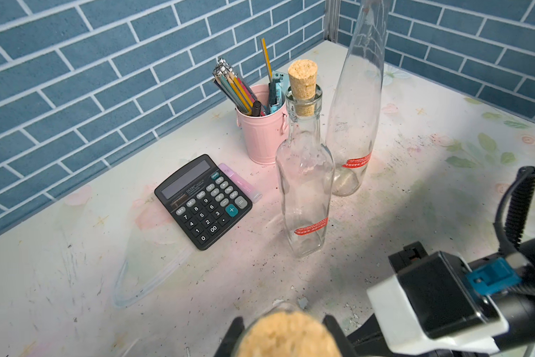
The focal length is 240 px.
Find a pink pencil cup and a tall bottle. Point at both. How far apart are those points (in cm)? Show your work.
Pink pencil cup: at (264, 136), depth ≈ 44.3 cm
Tall bottle: at (355, 103), depth ≈ 30.4 cm
Offset across the image ≈ 12.9 cm
Depth offset = 44.3 − 30.4 = 13.9 cm
Straight-line distance = √(offset across the image² + depth offset²) = √(12.9² + 13.9²) = 19.0 cm
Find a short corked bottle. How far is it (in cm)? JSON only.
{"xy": [304, 184], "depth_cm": 24.8}
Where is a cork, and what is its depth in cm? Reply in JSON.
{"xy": [287, 350], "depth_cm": 7.1}
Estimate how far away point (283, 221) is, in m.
0.42
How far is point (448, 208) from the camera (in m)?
0.41
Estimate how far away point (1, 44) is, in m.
0.35
